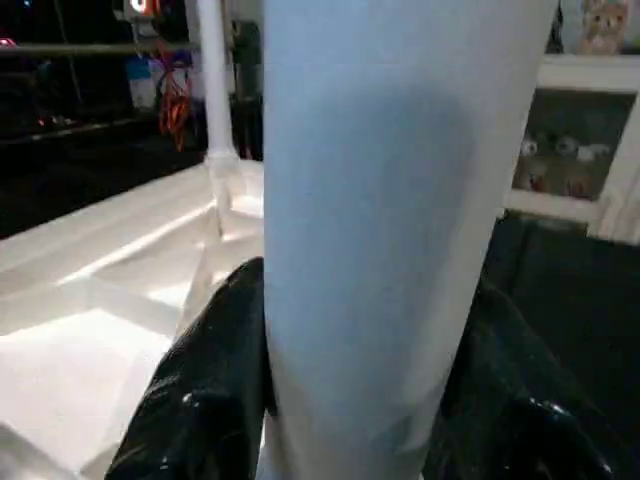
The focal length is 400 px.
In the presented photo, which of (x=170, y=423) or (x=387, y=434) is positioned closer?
(x=170, y=423)

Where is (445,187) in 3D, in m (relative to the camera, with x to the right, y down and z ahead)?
(0.016, -0.007, 0.051)

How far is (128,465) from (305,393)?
0.100 ft

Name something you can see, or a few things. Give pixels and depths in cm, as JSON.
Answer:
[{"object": "leg", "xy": [390, 200], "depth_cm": 5.1}]

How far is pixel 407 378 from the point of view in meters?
0.064

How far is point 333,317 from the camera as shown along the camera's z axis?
0.194ft

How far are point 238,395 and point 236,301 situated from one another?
0.064 ft

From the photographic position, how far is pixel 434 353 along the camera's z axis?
6.4 cm

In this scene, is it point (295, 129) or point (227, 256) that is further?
point (227, 256)

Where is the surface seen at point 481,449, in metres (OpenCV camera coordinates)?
(0.025, 0.033, 0.061)

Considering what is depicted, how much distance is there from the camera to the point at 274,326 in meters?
0.067

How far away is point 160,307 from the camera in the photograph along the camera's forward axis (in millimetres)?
328

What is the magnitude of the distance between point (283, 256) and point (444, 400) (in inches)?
1.76

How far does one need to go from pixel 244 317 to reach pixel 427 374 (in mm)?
32

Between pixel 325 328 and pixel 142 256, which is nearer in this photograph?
pixel 325 328

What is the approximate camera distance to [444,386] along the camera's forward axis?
0.244 feet

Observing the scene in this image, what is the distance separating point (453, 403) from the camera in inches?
2.88

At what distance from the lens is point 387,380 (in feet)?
0.208
